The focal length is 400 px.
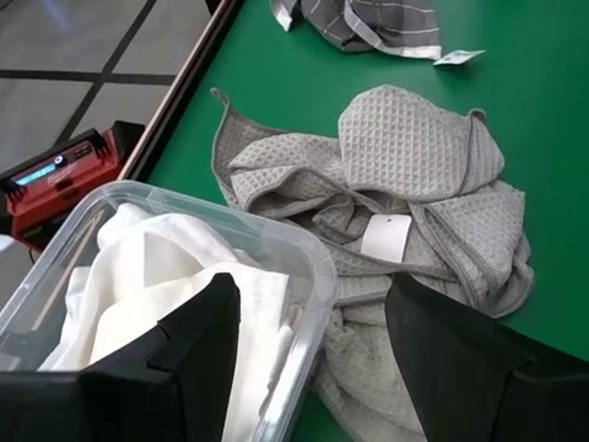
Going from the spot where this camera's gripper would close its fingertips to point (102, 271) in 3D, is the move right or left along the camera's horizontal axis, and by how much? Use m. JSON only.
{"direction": "left", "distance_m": 0.129}

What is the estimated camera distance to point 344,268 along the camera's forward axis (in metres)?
0.33

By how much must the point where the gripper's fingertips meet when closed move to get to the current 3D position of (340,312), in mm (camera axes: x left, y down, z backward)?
(-33, 55, -218)

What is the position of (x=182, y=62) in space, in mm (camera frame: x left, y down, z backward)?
(580, -818, -2019)

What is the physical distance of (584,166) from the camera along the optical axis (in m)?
0.38

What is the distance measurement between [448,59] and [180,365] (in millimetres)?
489

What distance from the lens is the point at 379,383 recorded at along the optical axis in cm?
29.7

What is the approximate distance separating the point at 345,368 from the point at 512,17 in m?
0.46

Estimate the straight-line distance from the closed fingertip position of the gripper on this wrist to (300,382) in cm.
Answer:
10.6

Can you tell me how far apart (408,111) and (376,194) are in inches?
3.19

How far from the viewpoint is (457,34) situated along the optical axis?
19.42 inches

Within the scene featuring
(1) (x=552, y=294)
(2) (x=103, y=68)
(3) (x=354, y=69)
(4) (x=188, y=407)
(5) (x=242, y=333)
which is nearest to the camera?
(4) (x=188, y=407)

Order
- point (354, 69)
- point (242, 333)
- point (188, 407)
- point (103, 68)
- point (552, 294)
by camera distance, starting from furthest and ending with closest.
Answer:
point (103, 68) > point (354, 69) > point (552, 294) > point (242, 333) > point (188, 407)

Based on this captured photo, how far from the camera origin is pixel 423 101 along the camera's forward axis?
373 millimetres

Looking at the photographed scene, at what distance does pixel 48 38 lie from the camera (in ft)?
7.94

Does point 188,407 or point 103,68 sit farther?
point 103,68

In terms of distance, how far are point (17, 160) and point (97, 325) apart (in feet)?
6.94

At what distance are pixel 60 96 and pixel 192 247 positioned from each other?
2322 millimetres

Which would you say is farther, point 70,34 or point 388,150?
point 70,34

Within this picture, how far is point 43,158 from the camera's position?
120.3cm

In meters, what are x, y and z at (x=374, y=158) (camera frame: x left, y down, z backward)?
(-0.070, -0.054, -0.354)

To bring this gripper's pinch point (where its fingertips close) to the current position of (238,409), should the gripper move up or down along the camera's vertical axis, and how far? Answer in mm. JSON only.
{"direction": "down", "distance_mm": 73}

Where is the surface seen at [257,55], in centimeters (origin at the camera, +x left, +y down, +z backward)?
(5.3, -22.9, -55.1)

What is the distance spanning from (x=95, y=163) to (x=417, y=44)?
3.359ft

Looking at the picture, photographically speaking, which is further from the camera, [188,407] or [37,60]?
[37,60]

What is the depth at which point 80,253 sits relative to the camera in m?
0.27

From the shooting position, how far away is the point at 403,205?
34.8 centimetres
